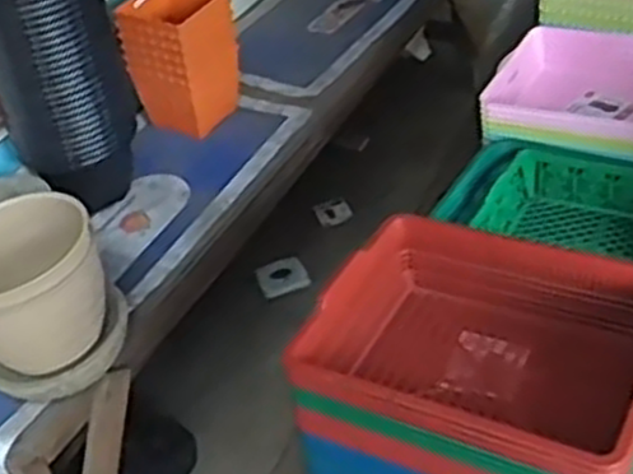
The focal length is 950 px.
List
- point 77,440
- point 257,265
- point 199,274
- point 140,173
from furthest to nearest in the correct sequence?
point 257,265 > point 140,173 > point 199,274 > point 77,440

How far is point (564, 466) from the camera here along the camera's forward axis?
934 mm

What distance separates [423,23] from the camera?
258.6 cm

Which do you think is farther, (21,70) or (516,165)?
(21,70)

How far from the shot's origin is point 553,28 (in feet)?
5.21

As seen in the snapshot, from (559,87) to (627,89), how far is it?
0.11 m

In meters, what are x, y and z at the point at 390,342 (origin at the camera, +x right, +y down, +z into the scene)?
(0.088, 0.124, 1.151)

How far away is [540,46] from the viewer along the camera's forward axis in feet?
5.22

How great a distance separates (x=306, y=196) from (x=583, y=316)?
4.566 ft

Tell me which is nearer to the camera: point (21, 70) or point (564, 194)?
point (564, 194)

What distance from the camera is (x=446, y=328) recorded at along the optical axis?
125.5 cm

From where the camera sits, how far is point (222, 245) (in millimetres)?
1763

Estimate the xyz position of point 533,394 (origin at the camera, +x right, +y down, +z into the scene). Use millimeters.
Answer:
(249, 179, 1114)

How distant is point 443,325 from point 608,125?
38.3 centimetres

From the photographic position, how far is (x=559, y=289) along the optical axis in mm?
1175

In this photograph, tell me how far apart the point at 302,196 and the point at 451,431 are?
154.7 cm

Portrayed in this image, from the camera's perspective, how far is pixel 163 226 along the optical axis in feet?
5.93

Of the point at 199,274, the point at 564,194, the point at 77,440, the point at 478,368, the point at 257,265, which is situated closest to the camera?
the point at 478,368

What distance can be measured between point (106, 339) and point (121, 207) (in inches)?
15.93

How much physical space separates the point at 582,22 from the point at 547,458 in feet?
2.98

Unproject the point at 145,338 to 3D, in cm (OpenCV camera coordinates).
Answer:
(-28.7, 16.8, 161.6)

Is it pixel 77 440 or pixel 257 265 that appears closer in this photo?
pixel 77 440

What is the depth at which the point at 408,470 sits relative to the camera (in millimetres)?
1084
